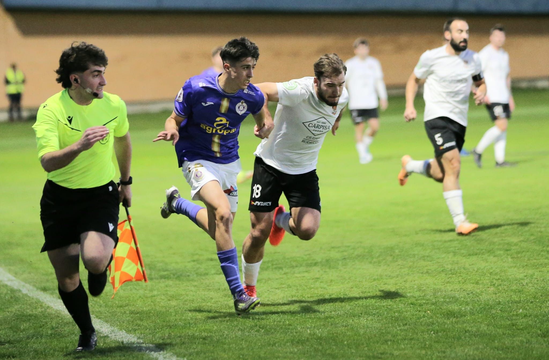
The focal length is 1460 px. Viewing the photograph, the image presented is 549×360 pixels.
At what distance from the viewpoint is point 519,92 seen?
6906 cm

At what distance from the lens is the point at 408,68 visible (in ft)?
233

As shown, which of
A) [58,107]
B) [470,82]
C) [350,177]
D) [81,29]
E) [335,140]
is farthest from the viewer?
[81,29]

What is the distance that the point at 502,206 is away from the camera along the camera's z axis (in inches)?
784

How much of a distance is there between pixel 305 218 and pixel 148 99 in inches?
2036

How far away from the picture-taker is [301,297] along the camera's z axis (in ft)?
41.2

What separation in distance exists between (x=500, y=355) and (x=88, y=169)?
3.20 metres

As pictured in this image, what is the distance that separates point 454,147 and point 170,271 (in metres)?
4.15

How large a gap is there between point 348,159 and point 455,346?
23.3m

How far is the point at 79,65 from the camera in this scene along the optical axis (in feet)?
32.1

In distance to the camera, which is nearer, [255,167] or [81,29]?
[255,167]

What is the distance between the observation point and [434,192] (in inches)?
911

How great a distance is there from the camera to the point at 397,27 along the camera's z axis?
69812 mm

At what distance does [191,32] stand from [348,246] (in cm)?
4780

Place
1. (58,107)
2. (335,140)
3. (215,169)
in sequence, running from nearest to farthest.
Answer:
(58,107) → (215,169) → (335,140)

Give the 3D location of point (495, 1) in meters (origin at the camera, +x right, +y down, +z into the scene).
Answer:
(10.66, -8.60, 70.25)

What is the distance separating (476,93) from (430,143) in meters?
19.1

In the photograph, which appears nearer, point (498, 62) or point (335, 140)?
point (498, 62)

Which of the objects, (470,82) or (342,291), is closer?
(342,291)

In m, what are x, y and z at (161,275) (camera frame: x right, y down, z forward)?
(-1.13, 0.96, 14.56)

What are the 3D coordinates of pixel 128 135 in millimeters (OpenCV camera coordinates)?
(-1097, -334, 10930)

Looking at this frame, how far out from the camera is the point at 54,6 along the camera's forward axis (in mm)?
57531

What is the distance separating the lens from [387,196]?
74.7 feet
